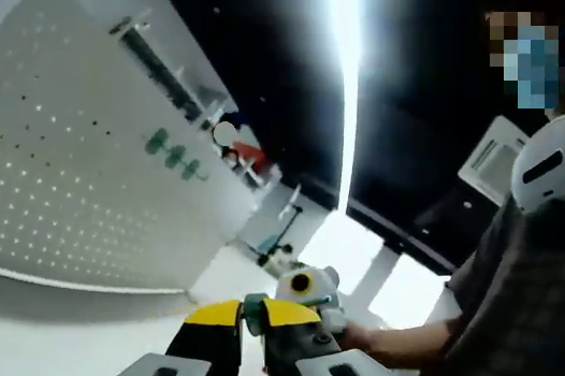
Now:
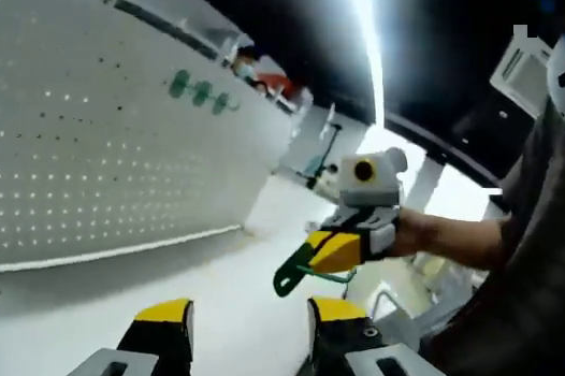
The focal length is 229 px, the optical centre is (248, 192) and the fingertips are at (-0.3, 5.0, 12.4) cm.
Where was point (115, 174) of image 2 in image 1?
[76, 210]
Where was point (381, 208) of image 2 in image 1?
[321, 305]
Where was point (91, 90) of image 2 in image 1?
[76, 122]
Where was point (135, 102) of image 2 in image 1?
[112, 148]
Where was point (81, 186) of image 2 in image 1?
[41, 209]
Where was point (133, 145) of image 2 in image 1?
[99, 188]
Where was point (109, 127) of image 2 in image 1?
[81, 163]
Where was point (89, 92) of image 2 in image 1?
[74, 123]
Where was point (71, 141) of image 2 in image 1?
[44, 163]
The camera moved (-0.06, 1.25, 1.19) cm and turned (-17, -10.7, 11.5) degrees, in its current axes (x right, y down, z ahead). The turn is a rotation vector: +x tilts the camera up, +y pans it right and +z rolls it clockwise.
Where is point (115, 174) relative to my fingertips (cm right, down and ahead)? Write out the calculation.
In image 1: (76, 210)
Lens distortion: too large to triangulate
Depth ≈ 29.4 cm
Right of the camera ≈ -19.4 cm
Down from the camera ≈ -2.7 cm
From the fingertips = (right, down, depth) − fingertips = (-19.4, -2.7, 29.4) − (-0.3, 5.0, 12.4) = (-19.1, -7.7, 17.0) cm
Would the fingertips close on that exact spot? no
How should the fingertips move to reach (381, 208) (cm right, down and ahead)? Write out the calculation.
In image 1: (321, 305)
Lens distortion: too large to triangulate
Depth ≈ 21.6 cm
Right of the camera ≈ 14.4 cm
Down from the camera ≈ 1.7 cm
From the fingertips = (right, down, depth) − fingertips = (14.4, 1.7, 21.6) − (-0.3, 5.0, 12.4) = (14.7, -3.3, 9.2) cm
Would the fingertips close on that exact spot? no
